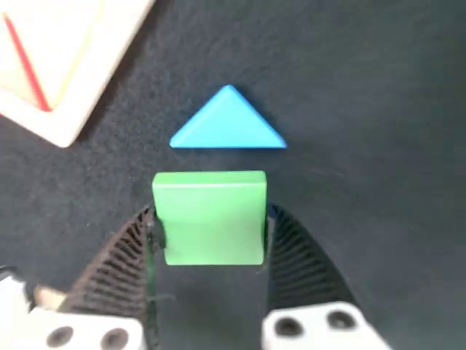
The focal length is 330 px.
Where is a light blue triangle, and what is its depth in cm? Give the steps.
Pixel: (228, 121)
Edge pixels: (228, 84), (228, 148)
Size in pixels = 148 - 84 = 64 px
Real size ≈ 2.7 cm
Depth = focal length * real size / size in pixels = 330 * 2.7 / 64 = 13.9 cm
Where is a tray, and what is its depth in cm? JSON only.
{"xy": [61, 124], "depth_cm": 14.1}
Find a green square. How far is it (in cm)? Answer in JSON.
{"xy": [211, 218], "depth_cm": 12.2}
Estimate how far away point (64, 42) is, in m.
0.128
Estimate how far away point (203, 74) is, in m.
0.140
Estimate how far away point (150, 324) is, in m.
0.082
